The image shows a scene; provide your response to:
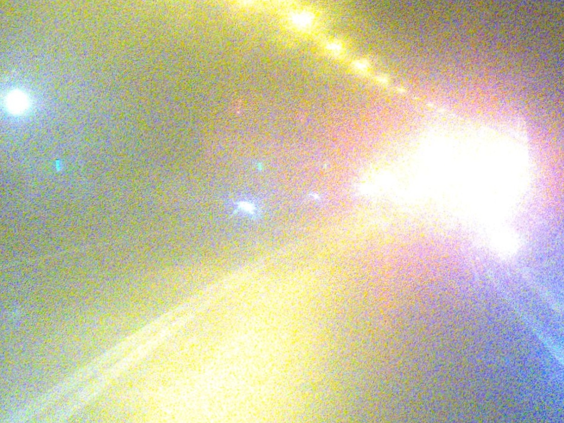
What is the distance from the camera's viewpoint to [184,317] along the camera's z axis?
20.0m

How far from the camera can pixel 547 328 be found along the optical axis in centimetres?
1916

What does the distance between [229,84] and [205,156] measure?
7.98 ft

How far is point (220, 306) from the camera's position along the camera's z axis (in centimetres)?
2184

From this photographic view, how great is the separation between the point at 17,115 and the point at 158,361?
2978 cm

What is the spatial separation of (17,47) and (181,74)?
2151 centimetres

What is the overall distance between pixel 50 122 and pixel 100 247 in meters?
9.47

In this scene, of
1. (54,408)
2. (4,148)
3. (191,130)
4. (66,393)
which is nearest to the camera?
(54,408)

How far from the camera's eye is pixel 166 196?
6337cm

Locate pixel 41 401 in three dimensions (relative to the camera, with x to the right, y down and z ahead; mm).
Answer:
(-1537, 1205, 13211)

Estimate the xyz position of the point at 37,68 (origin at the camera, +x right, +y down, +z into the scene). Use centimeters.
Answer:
(-535, -310, 4522)

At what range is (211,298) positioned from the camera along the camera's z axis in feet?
76.0

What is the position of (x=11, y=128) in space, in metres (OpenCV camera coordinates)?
(-5.92, -1.79, 45.26)

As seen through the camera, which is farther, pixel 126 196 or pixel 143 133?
pixel 143 133

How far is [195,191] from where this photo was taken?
2555 inches

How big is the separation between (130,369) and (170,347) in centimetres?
187

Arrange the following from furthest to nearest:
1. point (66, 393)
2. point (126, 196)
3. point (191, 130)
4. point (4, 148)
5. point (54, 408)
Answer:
point (191, 130) → point (126, 196) → point (4, 148) → point (66, 393) → point (54, 408)

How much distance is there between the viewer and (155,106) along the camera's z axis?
6645cm

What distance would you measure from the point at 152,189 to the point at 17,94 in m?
17.9

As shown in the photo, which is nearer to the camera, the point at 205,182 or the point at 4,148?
the point at 4,148

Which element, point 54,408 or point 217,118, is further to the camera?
point 217,118

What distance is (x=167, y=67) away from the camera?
6638 centimetres

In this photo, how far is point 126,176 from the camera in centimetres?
6177
